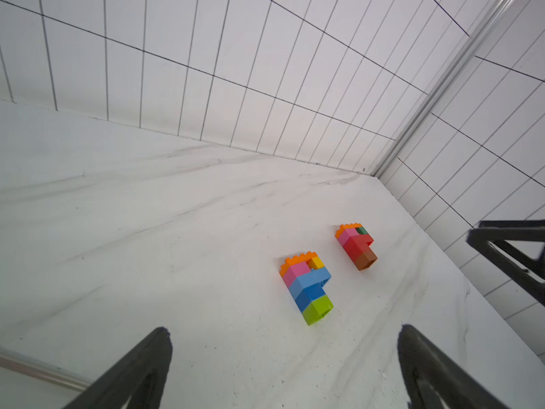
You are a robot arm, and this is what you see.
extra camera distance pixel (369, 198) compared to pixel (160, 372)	60.6 cm.
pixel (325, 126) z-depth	67.5 cm.
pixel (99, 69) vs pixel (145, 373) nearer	Pixel (145, 373).
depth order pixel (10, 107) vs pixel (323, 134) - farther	Pixel (323, 134).
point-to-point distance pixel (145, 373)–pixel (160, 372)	1.0 cm.
